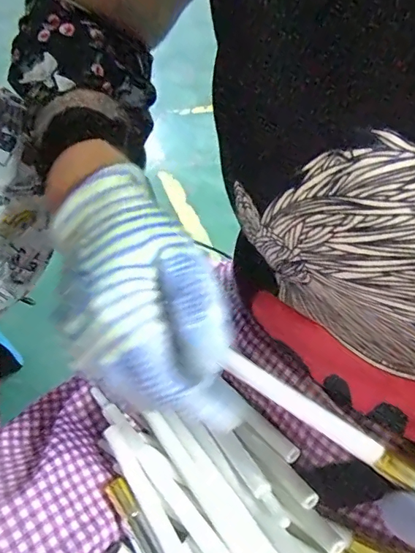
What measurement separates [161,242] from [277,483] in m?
0.150

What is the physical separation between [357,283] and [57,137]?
196mm

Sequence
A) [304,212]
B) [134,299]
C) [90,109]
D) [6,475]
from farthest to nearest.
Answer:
[90,109], [6,475], [134,299], [304,212]

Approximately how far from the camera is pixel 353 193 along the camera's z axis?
0.535 ft

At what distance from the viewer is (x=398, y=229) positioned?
15.7cm

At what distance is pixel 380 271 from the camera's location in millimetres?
165

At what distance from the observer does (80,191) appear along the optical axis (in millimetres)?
232

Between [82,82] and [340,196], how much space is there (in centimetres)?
18.6

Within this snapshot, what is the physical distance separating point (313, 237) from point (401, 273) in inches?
1.36

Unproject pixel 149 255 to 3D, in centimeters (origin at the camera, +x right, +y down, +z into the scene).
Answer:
(-2.7, -0.9, 20.8)

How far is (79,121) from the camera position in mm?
277

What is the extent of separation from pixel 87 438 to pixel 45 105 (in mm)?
204

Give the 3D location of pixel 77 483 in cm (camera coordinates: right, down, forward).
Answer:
(-7.2, 11.5, 24.5)

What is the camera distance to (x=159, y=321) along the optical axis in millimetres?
199

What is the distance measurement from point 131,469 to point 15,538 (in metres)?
0.069

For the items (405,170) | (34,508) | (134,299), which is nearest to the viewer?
(405,170)

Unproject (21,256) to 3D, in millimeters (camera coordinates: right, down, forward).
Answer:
(-152, -16, 370)

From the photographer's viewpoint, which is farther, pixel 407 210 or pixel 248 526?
pixel 248 526

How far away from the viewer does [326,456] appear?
0.254m

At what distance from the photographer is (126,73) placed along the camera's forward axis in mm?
290

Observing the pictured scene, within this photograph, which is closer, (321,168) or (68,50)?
(321,168)

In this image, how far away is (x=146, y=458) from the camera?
0.261m

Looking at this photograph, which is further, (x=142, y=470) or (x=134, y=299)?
(x=142, y=470)
